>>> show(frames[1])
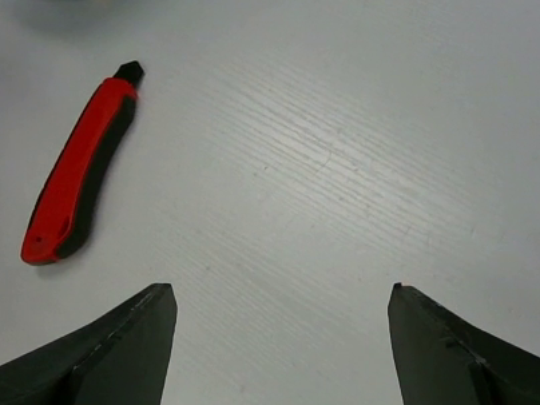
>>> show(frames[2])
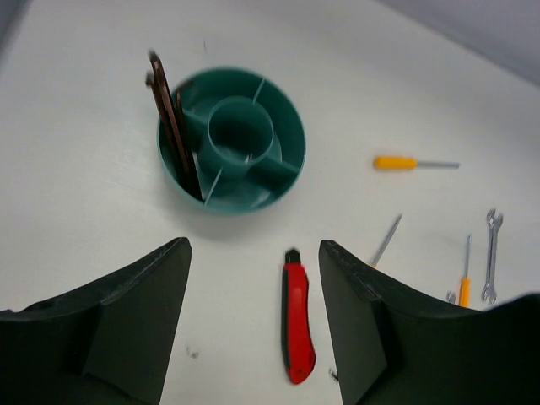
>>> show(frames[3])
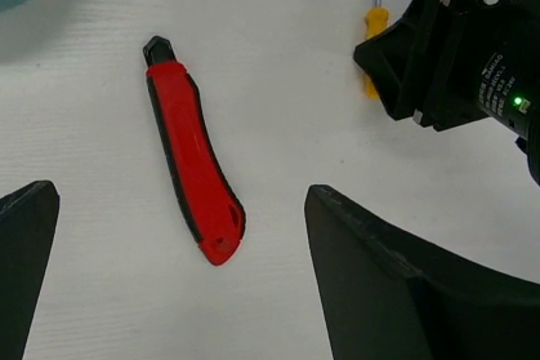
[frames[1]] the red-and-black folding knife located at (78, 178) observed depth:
351 mm
